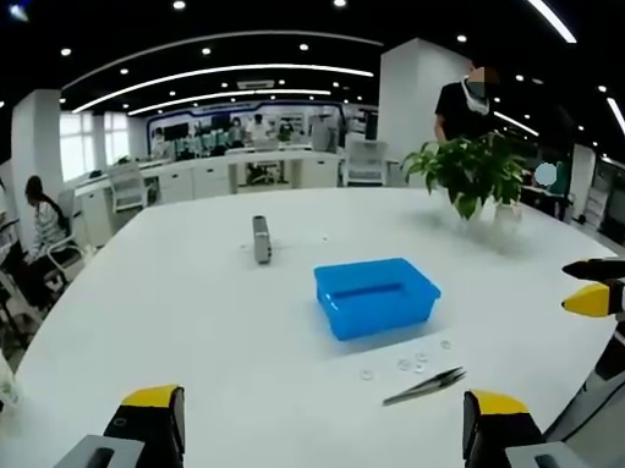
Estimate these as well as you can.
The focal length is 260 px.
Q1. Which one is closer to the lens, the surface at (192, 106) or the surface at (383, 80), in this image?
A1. Looks like the surface at (383, 80).

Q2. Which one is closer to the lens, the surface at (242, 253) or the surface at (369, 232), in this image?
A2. Looks like the surface at (242, 253).

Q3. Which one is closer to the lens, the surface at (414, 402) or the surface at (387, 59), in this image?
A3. Looks like the surface at (414, 402).

